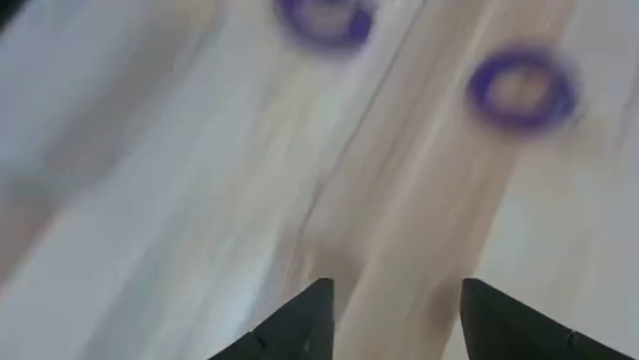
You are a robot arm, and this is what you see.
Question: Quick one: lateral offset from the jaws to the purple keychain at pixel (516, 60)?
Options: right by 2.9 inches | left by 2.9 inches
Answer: right by 2.9 inches

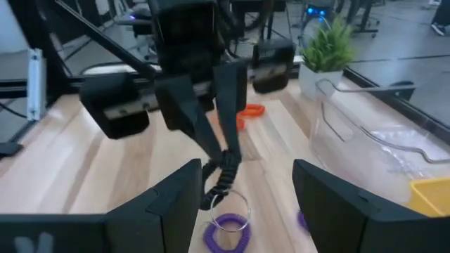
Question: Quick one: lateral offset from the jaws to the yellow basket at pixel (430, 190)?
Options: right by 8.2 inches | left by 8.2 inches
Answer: right by 8.2 inches

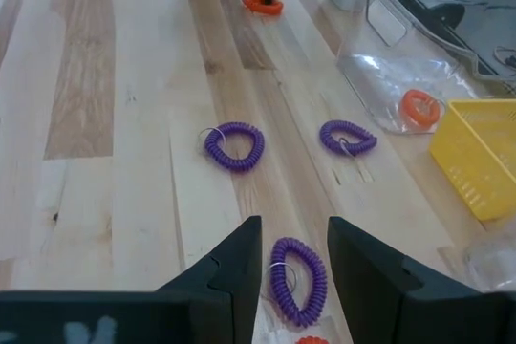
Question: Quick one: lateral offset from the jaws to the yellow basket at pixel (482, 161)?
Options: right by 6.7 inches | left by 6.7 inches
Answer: right by 6.7 inches

